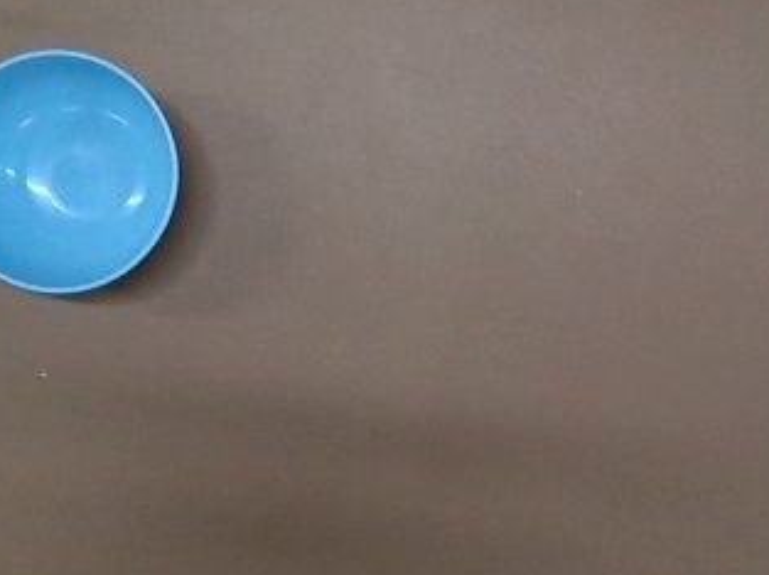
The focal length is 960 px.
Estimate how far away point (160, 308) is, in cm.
57.6
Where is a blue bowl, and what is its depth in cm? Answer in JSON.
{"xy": [57, 170], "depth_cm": 55.9}
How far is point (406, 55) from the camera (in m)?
0.574
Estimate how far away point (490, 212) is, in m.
0.577
